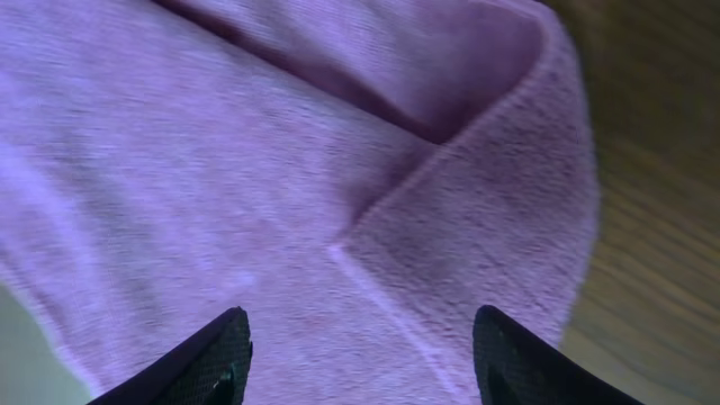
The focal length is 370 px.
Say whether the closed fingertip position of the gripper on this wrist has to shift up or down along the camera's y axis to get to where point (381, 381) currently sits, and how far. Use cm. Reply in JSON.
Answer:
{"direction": "down", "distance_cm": 5.1}

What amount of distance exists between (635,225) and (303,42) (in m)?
0.149

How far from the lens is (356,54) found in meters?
0.133

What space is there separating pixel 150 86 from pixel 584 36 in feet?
0.530

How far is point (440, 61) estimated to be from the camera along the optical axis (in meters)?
0.133

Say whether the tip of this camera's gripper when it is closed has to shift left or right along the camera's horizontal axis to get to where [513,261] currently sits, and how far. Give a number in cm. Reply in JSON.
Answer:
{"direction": "right", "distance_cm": 6.3}

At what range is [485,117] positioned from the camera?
0.437 feet

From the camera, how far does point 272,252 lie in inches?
6.15

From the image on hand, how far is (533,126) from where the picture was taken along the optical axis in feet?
0.437

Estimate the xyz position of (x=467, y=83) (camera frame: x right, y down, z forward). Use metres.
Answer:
(0.041, -0.043, 0.134)

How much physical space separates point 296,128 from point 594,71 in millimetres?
112

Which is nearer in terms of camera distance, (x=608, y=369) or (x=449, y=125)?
(x=449, y=125)

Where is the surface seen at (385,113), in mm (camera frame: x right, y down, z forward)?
(11, -33, 139)

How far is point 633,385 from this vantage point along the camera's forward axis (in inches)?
6.56

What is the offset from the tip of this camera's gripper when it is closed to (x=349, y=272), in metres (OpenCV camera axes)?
(-0.003, -0.006, 0.054)

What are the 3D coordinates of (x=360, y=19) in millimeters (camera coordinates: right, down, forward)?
(1, -65, 130)

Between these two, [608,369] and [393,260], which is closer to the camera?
[393,260]

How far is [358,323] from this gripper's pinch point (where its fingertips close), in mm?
72

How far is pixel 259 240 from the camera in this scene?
15.5cm

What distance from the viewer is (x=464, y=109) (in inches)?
5.40

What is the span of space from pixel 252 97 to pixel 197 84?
22 mm

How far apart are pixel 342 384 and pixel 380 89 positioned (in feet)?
0.443

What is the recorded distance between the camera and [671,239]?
147mm

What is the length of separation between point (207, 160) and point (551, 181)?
0.135 metres
